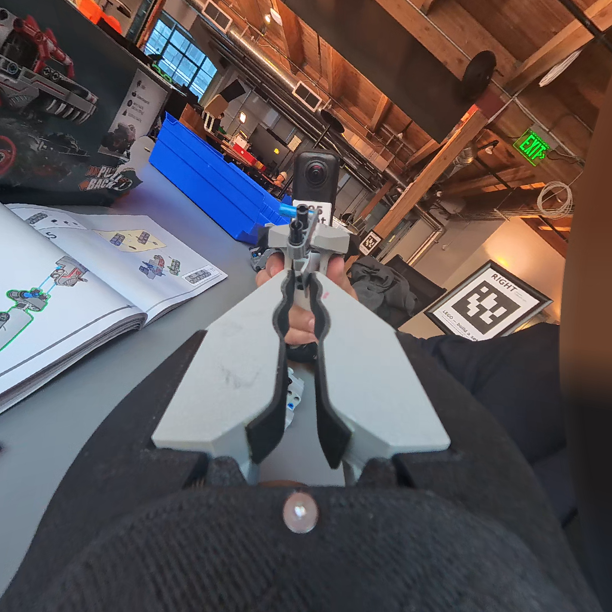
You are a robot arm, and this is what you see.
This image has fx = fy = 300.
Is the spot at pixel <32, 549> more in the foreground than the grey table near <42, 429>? yes
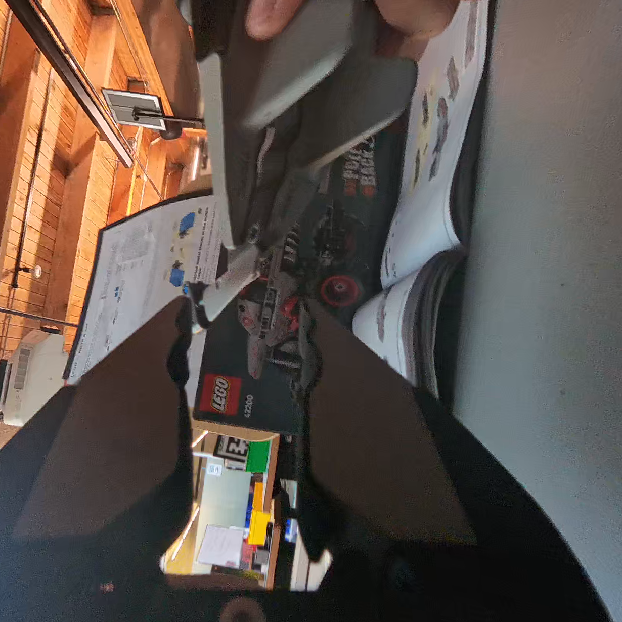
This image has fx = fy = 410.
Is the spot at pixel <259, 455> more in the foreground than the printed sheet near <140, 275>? no
